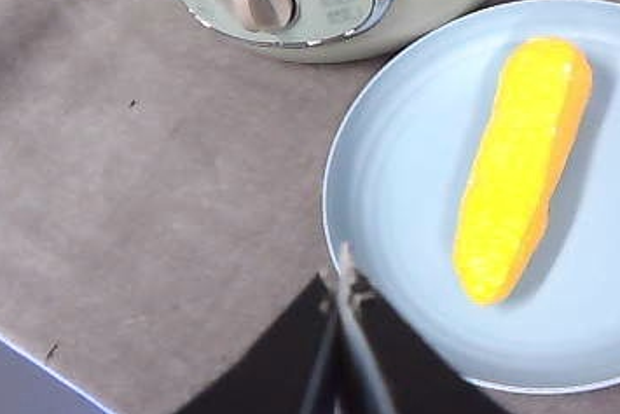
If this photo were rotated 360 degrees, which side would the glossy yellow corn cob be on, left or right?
right

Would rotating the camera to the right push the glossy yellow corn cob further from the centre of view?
no

